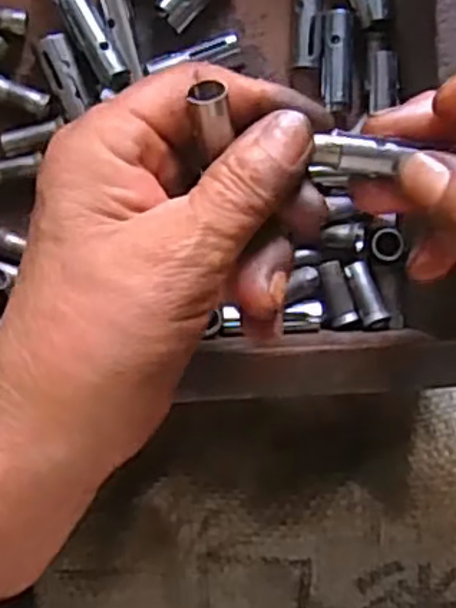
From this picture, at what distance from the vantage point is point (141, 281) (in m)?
0.207

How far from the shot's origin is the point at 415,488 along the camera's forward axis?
337 mm

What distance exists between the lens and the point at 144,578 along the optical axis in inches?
13.11

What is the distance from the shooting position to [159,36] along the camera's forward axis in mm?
316

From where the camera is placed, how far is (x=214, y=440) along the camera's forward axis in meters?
0.338

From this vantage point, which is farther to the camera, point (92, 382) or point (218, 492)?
point (218, 492)

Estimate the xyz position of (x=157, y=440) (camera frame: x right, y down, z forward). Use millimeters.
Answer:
(-28, 53, 334)

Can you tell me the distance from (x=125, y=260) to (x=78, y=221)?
17mm

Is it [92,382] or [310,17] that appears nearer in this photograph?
[92,382]

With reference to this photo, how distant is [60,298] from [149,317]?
2.3 centimetres

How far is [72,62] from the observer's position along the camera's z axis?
1.000ft

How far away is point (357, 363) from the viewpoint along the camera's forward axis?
27.7 cm

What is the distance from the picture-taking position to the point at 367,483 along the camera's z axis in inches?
13.30

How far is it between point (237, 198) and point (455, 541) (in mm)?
187

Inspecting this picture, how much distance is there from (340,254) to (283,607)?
14.5cm

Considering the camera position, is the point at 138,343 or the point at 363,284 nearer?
the point at 138,343

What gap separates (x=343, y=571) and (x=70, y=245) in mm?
199

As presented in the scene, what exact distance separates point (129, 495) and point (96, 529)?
0.057 feet

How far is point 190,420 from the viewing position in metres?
0.338

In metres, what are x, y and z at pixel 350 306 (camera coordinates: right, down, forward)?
(0.047, 0.001, 0.314)

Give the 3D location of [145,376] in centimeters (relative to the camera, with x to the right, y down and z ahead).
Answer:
(-2.1, 1.8, 21.0)
